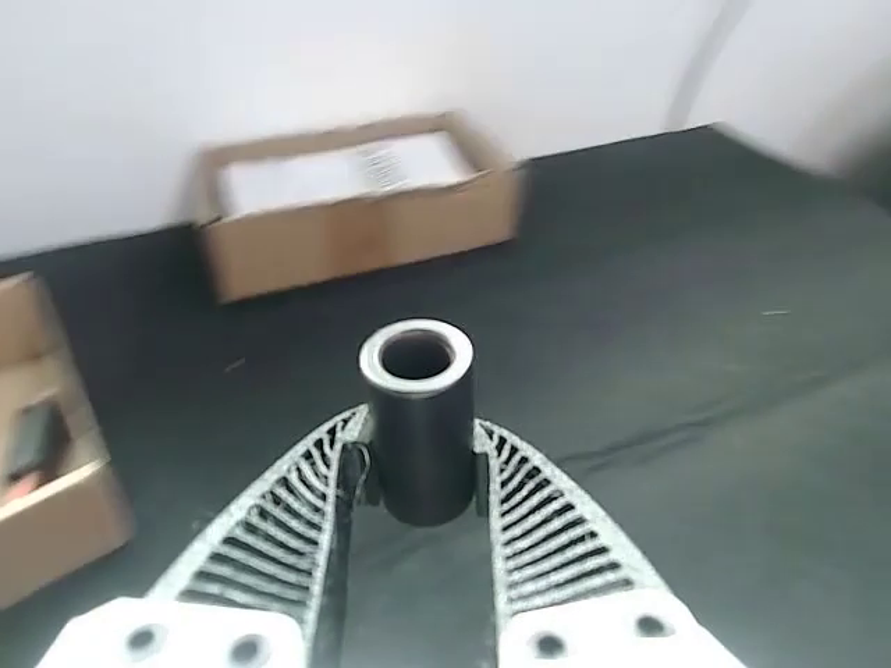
width (the sleeve near <418, 405>)	0.019 m
lens-to-sleeve near <418, 405> distance	0.105 m
